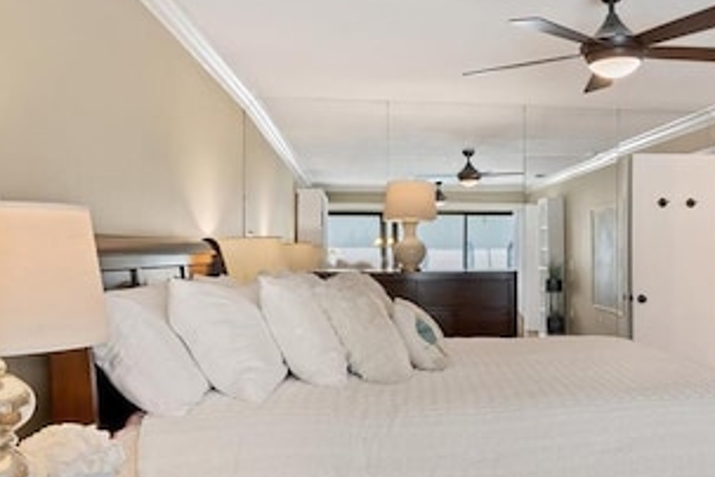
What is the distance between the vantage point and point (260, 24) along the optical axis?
3.81 meters

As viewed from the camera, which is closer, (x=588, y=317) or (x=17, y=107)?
(x=17, y=107)

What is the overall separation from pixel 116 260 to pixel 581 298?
13.3 feet

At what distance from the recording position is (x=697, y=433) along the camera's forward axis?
205 centimetres

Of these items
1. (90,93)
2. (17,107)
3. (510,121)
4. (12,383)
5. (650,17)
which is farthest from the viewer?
(510,121)

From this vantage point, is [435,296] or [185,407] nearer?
[185,407]

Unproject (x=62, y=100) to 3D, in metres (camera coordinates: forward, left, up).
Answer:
(2.50, 0.90, 0.43)

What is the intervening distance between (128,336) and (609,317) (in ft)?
14.1

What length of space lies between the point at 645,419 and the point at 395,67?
3000 mm

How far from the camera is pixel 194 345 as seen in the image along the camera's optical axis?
2.35m

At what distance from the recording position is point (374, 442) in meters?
2.09

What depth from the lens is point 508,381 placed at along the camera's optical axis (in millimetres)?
2512

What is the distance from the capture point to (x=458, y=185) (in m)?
5.85

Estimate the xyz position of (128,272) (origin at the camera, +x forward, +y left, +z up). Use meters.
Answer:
(2.75, 0.77, -0.12)

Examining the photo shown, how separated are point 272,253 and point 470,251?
1855 millimetres

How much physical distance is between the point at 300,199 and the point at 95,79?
13.0 ft

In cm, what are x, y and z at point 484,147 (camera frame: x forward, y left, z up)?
(595, -107, 74)

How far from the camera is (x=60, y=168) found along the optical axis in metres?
2.47

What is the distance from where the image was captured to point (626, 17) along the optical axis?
3422 mm

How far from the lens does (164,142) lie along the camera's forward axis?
3570mm

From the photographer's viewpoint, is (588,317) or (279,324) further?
(588,317)

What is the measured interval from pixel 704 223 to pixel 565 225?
3.59 ft

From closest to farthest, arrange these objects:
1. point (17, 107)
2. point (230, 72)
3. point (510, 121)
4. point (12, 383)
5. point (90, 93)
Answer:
1. point (12, 383)
2. point (17, 107)
3. point (90, 93)
4. point (230, 72)
5. point (510, 121)
